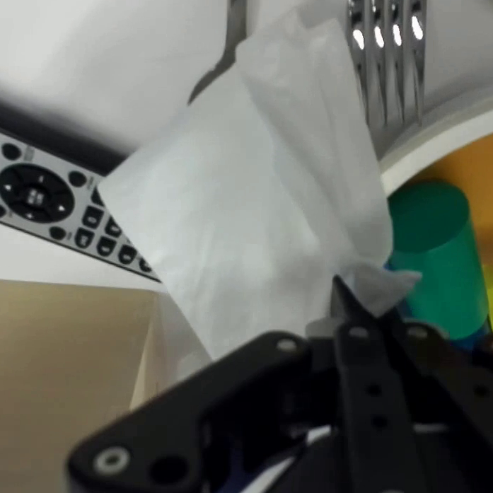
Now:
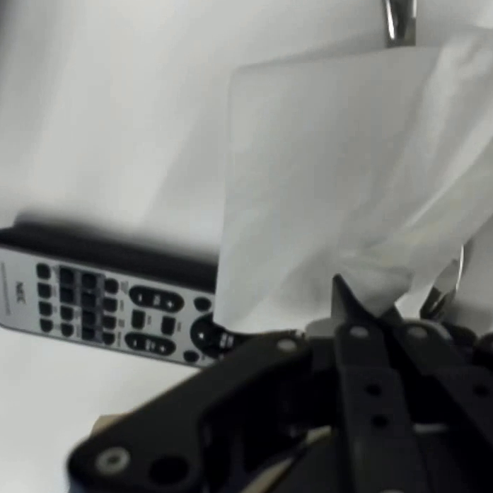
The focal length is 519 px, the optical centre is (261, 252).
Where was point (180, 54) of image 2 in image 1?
out of view
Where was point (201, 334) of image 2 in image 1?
[8, 186]
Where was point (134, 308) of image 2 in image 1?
out of view
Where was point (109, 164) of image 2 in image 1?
out of view
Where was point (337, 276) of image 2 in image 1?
moved
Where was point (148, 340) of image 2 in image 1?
out of view
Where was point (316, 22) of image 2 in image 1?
out of view
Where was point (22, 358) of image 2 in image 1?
out of view
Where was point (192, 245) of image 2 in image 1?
[11, 90]
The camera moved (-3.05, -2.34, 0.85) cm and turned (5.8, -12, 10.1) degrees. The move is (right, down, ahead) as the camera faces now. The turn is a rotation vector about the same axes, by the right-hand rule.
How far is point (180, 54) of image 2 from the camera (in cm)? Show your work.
Same point in image 1: out of view, so can't triangulate
Depth ≈ 15.9 cm
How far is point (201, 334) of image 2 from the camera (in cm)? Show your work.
Same point in image 1: (8, 186)
Lens distortion: small
Without the rotation = (8, 186) rotated by (-5.8, 12, -10.1) degrees = (130, 274)
Disparity in x = 130 − 201 = -71 px
Pixels from centre = 130 − 261 = -131 px
Depth = (focal length × move right − pixels from centre × move ahead) ÷ disparity = (519 × (-3.05) − (-131) × 0.85) ÷ (-71) = (-1582.95 − (-111.35)) ÷ (-71) = -1471.6 ÷ (-71) = 20.7 cm
